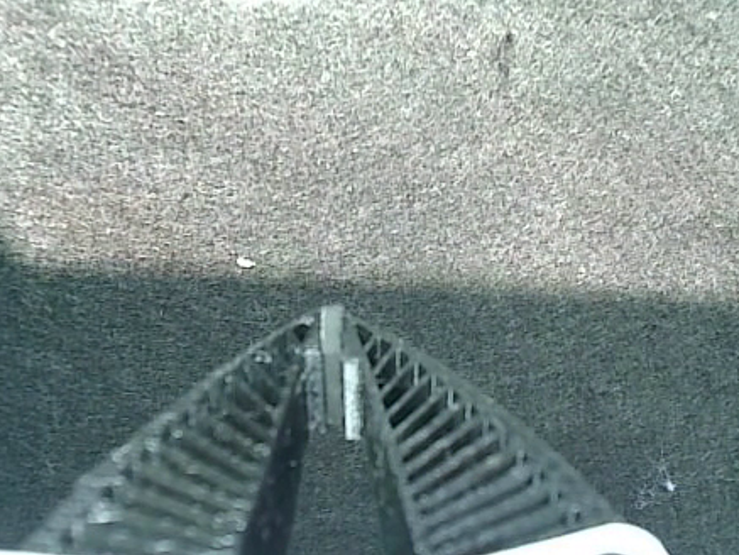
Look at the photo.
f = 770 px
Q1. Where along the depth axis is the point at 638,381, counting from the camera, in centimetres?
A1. 21.1

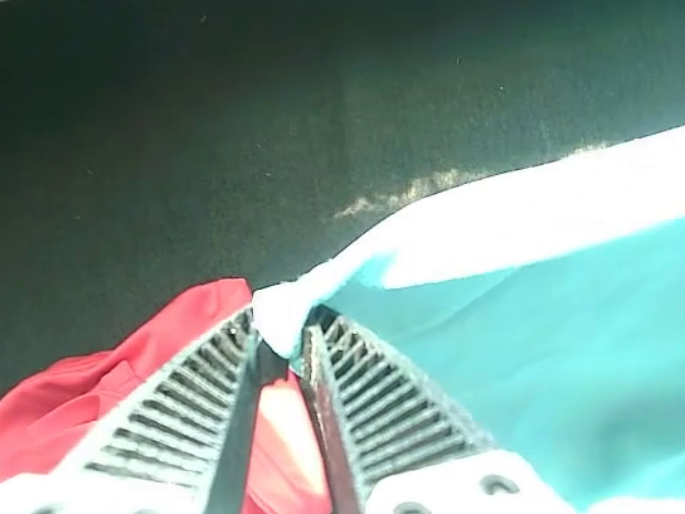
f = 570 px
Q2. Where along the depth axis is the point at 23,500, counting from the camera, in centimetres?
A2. 7.3

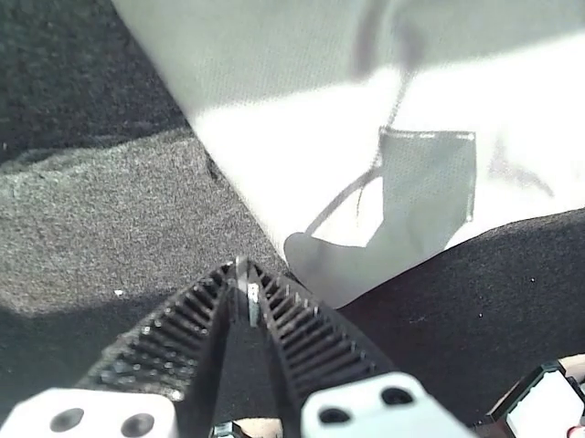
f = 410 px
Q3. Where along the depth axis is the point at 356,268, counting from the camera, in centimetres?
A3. 21.5

